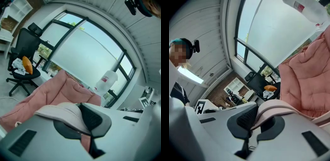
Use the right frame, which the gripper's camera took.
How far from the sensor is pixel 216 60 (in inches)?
87.78

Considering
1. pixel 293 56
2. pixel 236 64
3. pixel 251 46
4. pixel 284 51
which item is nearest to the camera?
pixel 293 56

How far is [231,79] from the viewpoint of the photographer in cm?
338.1

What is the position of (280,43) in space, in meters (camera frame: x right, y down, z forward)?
(0.700, -0.908, 0.836)

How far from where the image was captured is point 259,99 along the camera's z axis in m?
3.036

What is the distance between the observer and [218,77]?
9.583 feet

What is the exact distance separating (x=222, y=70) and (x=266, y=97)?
10.730 ft

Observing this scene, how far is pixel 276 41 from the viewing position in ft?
2.827

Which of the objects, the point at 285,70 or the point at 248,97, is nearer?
the point at 285,70

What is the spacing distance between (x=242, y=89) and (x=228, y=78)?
126.3cm

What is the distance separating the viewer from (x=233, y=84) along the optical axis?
307.3cm

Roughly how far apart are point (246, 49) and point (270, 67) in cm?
115.0

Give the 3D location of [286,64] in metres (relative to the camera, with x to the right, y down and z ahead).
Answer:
(0.397, -0.176, 0.406)

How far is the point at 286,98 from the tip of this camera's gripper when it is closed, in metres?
0.433

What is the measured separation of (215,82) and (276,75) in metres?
3.385

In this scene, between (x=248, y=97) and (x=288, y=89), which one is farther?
(x=248, y=97)

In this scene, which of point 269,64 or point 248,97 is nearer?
point 269,64

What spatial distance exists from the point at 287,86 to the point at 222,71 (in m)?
3.637

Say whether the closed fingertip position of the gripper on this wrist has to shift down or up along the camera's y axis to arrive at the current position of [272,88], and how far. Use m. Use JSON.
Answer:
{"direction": "down", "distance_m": 0.113}

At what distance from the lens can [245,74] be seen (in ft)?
8.541

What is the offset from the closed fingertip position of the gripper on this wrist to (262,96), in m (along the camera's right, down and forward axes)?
(0.363, 0.423, 1.209)

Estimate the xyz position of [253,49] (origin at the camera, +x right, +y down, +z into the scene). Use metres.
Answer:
(0.094, -1.066, 1.477)

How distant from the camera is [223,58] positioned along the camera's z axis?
8.351 feet

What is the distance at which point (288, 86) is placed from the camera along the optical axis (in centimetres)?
36.8

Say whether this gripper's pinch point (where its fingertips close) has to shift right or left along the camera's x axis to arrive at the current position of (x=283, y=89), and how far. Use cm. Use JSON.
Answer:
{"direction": "right", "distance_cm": 33.1}

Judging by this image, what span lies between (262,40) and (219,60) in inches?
94.49

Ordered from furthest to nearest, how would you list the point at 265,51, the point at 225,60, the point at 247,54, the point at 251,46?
the point at 225,60, the point at 247,54, the point at 251,46, the point at 265,51
